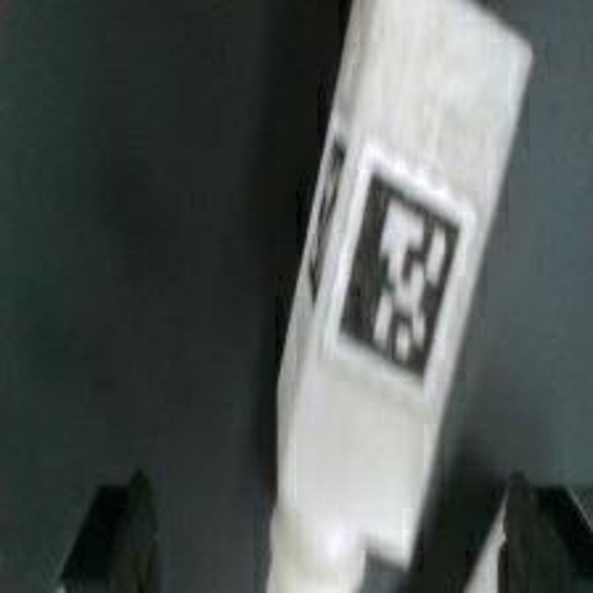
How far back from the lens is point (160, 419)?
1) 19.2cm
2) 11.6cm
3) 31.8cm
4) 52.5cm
2) 11.6cm
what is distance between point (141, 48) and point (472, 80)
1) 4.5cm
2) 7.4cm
2) 7.4cm
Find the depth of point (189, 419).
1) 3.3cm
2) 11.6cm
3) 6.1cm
2) 11.6cm
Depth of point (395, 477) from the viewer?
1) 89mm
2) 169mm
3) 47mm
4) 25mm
1) 89mm
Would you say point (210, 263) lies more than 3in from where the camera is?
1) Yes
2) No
1) Yes
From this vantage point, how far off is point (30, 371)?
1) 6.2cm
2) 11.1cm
2) 11.1cm
